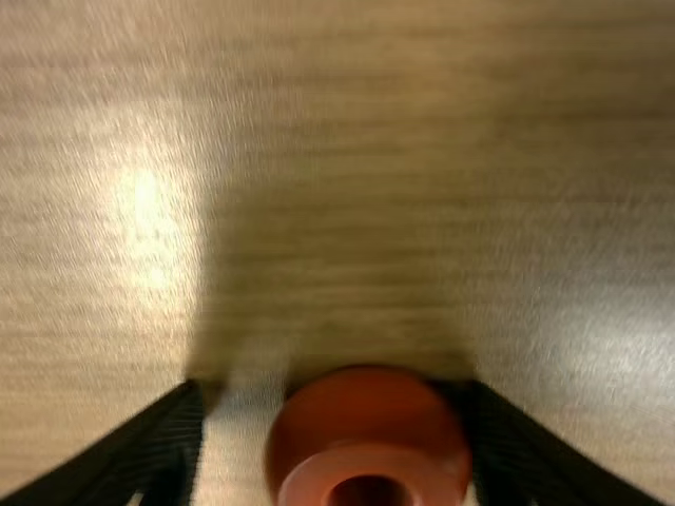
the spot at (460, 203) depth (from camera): 7.2 cm.
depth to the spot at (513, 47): 6.1 cm.
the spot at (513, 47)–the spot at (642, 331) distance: 6.4 cm.
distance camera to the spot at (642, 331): 8.3 cm.
